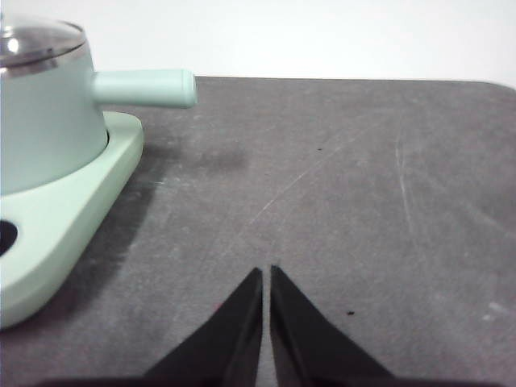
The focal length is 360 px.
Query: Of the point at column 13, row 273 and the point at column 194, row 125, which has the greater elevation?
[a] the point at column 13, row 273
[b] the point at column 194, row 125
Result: a
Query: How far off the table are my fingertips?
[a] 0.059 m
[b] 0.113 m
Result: b
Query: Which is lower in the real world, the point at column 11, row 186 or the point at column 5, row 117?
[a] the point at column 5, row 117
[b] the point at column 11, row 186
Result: b
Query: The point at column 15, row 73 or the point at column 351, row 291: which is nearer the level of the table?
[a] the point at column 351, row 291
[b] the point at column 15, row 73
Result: a
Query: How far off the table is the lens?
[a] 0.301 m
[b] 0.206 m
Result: b
